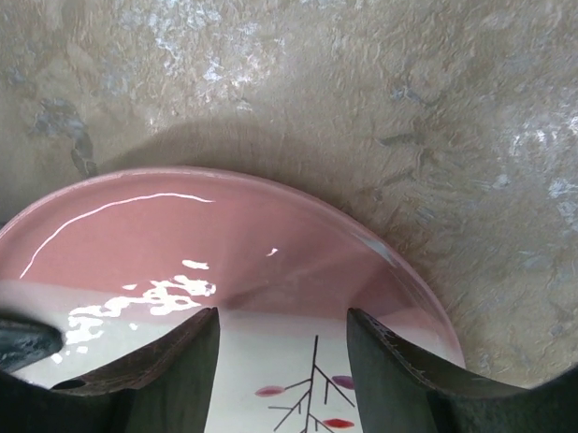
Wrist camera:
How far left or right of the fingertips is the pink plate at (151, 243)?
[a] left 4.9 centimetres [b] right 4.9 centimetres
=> a
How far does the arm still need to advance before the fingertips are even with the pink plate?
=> 2.3 centimetres
